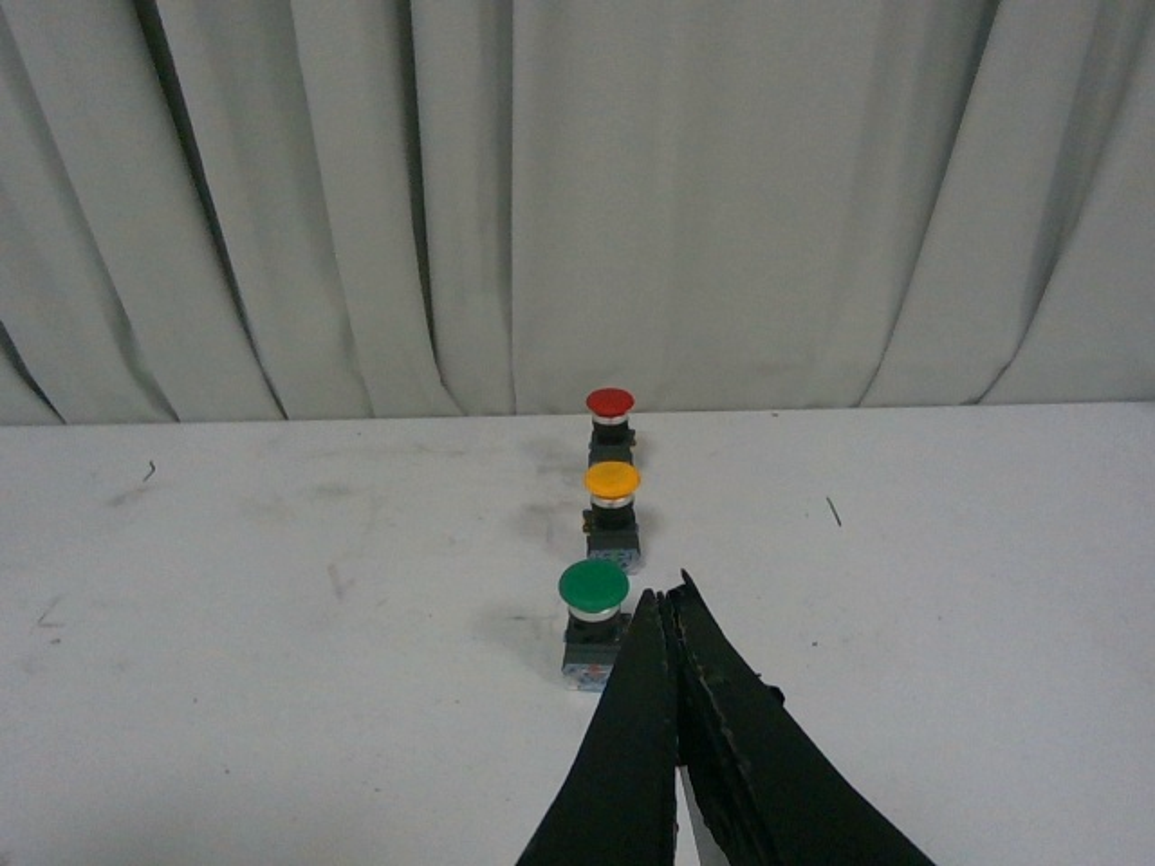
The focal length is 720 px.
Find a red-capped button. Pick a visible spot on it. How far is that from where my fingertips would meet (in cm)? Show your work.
Where the fingertips would meet: at (635, 603), depth ≈ 10.0 cm
Red-capped button: at (607, 401), depth ≈ 56.7 cm
Forward = object depth − fingertip depth = 56.7 − 10.0 = 46.7 cm
Right of the fingertips ≈ 1.5 cm
Down from the fingertips ≈ -5.4 cm
Total distance = √(forward² + right² + down²) = √(46.7² + 1.5² + (-5.4)²) = 47.0 cm
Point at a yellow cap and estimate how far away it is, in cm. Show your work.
Location: (610, 479)
Edges: (585, 480), (639, 480)
Size in the image = 639 − 585 = 54 px
Physical size ≈ 3.5 cm
Distance from the camera = focal length × physical size ÷ size in the image = 720 × 3.5 ÷ 54 = 46.7 cm
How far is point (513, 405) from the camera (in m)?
0.690
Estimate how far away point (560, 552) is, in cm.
52.8
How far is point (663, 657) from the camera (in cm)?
8.4
